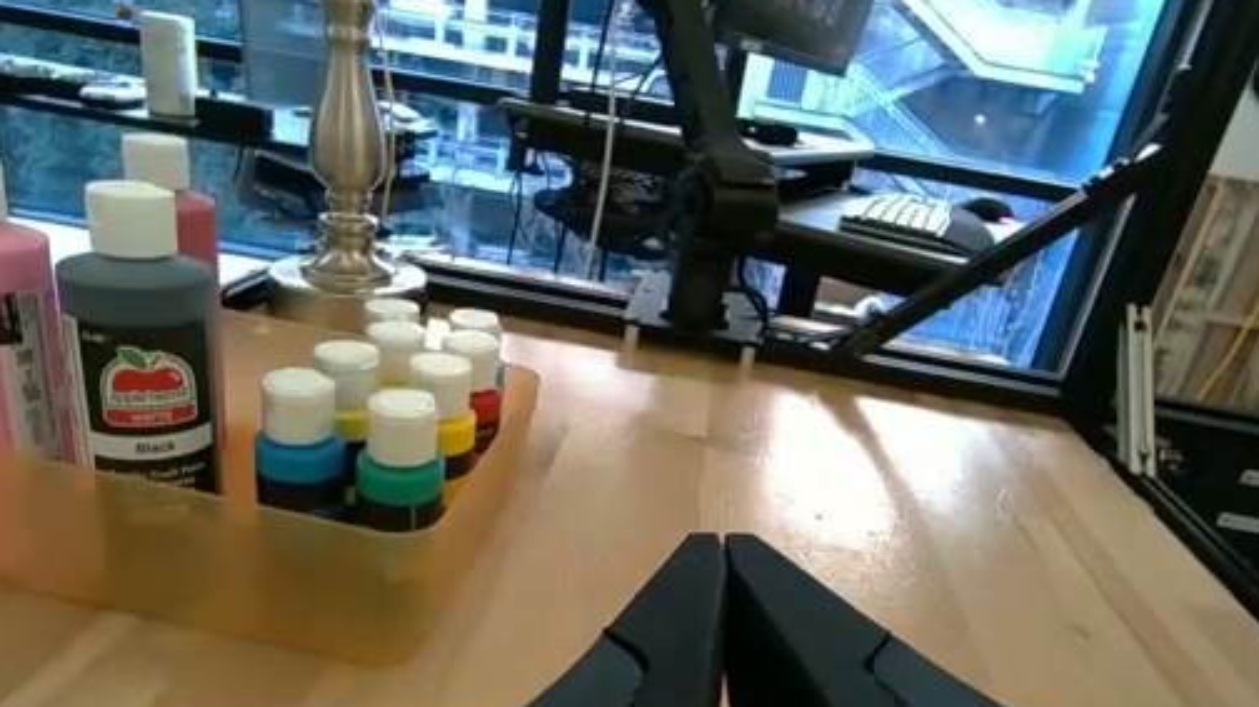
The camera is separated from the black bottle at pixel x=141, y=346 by 28.5 cm.
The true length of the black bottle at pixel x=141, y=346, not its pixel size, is 10.8 cm.
